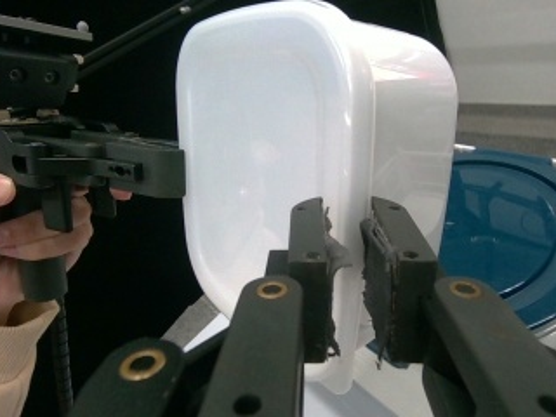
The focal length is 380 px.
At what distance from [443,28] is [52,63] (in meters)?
1.624

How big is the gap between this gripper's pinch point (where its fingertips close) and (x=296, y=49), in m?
0.056

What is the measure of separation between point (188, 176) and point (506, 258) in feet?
0.563

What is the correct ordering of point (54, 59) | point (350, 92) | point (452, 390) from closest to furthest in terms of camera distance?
point (452, 390)
point (350, 92)
point (54, 59)

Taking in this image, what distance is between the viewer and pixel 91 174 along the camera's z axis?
20.4cm

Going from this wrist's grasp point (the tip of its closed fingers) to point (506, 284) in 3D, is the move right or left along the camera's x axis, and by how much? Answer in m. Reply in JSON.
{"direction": "right", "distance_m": 0.092}

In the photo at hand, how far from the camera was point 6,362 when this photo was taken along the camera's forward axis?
269 mm

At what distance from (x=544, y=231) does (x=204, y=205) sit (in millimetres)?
177

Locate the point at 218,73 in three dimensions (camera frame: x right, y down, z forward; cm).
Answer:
(-2.5, -5.9, 16.7)

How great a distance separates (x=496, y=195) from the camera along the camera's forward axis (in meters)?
0.216

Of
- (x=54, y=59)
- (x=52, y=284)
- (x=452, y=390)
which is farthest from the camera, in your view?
(x=52, y=284)

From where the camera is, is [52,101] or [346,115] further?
[52,101]

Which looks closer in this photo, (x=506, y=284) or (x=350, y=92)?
(x=350, y=92)

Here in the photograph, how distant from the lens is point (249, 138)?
163 mm

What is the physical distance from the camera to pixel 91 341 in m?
1.187

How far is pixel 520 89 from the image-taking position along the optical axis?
4.666 ft

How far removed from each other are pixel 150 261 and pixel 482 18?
4.766 feet

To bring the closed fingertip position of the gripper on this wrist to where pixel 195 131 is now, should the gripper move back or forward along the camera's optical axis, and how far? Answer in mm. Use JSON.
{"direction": "forward", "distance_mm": 80}

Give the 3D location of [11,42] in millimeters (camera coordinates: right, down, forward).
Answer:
(-138, -86, 210)

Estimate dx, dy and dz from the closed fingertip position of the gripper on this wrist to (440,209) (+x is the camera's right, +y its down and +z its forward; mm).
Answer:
(56, -6, 58)

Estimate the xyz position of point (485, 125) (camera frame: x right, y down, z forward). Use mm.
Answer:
(886, -352, 1527)

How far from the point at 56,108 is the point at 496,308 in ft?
0.829

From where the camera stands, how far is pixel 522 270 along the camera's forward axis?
176 millimetres

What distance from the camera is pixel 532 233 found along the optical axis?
187mm

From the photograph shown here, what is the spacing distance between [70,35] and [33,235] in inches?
4.57

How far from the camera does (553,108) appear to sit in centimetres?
140.8
